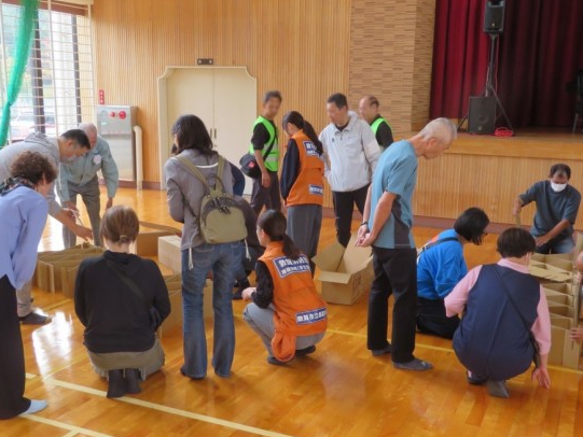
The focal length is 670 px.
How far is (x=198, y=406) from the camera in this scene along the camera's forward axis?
370 cm

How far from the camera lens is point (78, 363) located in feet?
14.0

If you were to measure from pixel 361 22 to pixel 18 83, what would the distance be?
4.68 metres

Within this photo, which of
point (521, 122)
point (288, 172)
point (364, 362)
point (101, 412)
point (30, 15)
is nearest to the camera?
point (101, 412)

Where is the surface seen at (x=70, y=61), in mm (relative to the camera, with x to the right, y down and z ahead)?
(-3641, -2581, 11267)

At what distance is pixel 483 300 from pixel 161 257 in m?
3.62

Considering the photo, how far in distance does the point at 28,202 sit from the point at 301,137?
2574mm

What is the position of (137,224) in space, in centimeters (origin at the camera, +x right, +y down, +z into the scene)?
(-81, 3, 357)

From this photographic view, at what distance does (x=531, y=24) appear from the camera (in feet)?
35.3

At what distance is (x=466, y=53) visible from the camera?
943 centimetres

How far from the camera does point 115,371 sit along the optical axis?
3767mm

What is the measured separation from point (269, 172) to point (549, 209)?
8.35 ft

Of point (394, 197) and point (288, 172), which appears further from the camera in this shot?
point (288, 172)

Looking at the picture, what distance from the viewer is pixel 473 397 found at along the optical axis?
12.6ft

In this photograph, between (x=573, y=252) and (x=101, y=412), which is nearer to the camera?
(x=101, y=412)

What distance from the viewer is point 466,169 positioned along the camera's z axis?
8.65m

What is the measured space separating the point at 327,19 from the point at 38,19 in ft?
14.3

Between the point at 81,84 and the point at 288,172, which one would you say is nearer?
the point at 288,172

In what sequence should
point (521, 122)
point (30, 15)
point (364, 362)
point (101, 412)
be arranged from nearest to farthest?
point (101, 412), point (364, 362), point (30, 15), point (521, 122)

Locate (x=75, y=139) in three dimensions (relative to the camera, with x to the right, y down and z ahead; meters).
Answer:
(-1.60, -0.58, 5.04)

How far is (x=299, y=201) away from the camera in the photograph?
17.9 ft

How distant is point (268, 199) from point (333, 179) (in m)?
0.68

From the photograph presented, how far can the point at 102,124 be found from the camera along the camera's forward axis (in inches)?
447
